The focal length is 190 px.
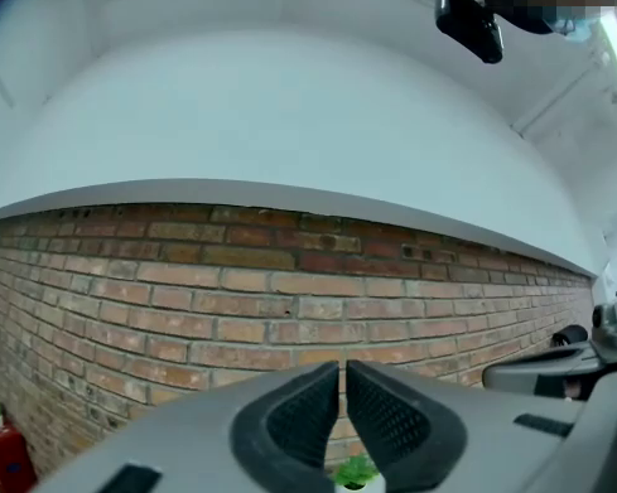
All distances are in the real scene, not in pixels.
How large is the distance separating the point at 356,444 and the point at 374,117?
89.1cm

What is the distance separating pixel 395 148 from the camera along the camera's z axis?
469 mm

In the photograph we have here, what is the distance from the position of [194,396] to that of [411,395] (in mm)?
87

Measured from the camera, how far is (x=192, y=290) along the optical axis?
414mm

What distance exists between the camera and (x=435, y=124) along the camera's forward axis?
589 mm

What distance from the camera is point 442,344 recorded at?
1.338 ft

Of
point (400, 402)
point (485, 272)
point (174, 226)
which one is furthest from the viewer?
point (485, 272)

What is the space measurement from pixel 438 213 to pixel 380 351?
1.226ft

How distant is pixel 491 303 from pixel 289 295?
702 mm

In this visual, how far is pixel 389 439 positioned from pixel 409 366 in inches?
17.72

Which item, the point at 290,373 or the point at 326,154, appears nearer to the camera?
the point at 290,373

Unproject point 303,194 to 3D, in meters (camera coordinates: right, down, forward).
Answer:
(-0.012, -0.109, 0.402)

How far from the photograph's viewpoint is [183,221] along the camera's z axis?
0.47 meters

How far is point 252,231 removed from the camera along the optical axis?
48.2 centimetres

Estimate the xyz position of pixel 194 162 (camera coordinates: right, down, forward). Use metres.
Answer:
(-0.241, -0.180, 0.373)

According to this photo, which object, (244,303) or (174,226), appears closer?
(244,303)

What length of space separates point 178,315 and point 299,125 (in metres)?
0.53

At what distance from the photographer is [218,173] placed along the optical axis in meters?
0.37

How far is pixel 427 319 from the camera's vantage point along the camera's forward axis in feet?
1.43

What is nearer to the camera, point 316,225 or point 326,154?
point 326,154

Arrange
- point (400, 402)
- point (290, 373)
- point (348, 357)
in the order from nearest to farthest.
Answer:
point (400, 402)
point (290, 373)
point (348, 357)

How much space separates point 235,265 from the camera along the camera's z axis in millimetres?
445

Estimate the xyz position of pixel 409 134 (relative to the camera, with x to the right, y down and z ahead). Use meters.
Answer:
(0.303, -0.366, 0.512)
